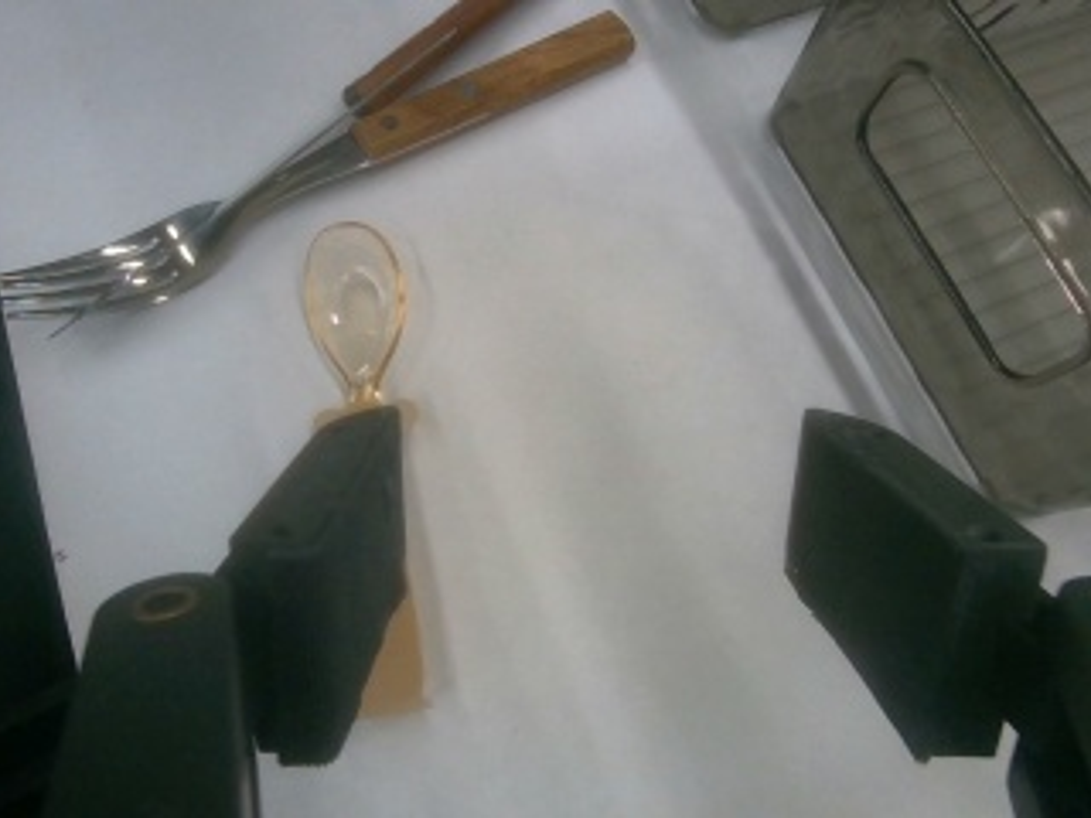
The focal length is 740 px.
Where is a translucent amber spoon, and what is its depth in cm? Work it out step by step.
Position in the image: (352, 267)
Edge pixels: (308, 316), (404, 316)
Size in pixels = 404 - 308 = 96 px
True size: about 2.7 cm
Depth = focal length * true size / size in pixels = 740 * 2.7 / 96 = 20.8 cm
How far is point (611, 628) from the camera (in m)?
0.193
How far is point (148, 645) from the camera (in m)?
0.062
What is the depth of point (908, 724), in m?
0.076
